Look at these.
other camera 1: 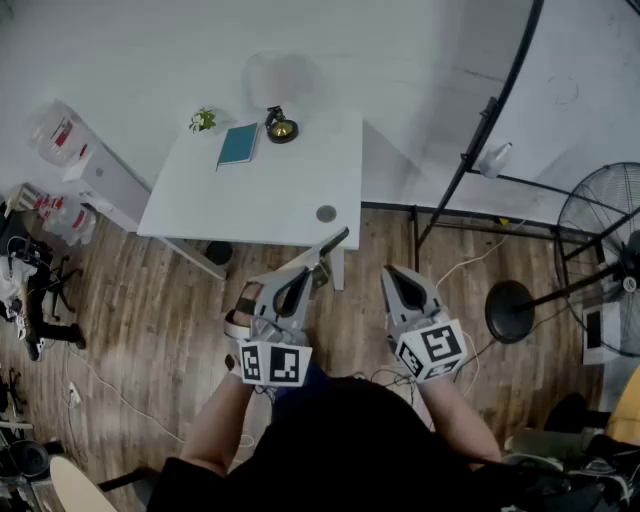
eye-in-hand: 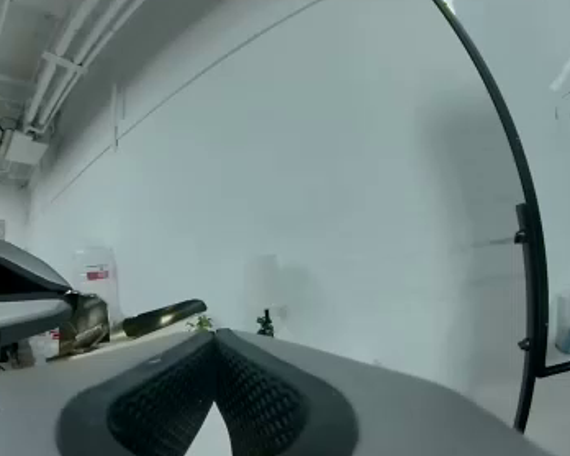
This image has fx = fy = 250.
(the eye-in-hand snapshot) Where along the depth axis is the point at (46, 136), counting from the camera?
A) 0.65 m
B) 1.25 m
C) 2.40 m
C)
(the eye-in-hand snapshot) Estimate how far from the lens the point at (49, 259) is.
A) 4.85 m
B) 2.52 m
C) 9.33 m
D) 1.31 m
B)
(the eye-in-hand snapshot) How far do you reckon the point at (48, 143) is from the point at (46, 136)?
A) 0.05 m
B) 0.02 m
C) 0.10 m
C)
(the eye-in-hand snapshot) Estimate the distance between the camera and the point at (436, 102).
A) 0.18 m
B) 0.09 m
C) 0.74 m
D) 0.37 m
C)
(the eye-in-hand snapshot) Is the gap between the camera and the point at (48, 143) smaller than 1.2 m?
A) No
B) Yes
A)
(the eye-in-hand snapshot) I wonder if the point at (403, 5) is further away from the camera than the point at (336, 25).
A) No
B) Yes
A)
